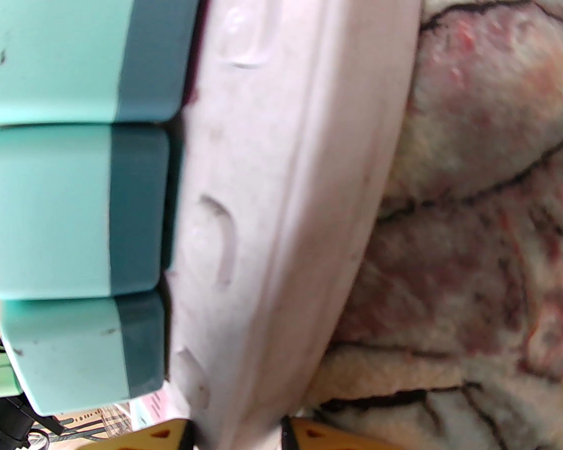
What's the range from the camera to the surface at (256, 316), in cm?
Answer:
~6.0 cm
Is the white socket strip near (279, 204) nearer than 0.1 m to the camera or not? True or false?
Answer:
true
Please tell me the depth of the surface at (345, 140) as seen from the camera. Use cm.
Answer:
~5.2 cm
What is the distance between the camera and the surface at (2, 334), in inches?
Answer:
~2.3 in
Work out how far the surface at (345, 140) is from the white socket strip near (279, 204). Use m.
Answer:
~0.015 m
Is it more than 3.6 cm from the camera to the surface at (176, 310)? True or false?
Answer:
true
